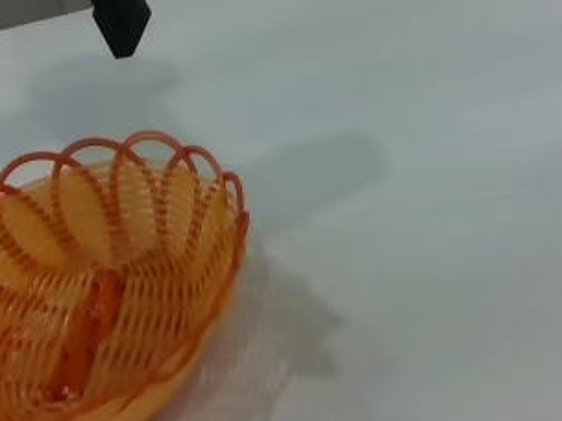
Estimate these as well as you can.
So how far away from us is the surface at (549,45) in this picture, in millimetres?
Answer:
Approx. 672 millimetres
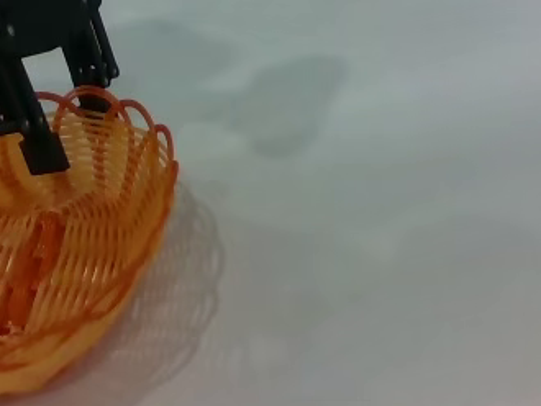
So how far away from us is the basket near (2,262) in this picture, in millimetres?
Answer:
Approx. 430 millimetres
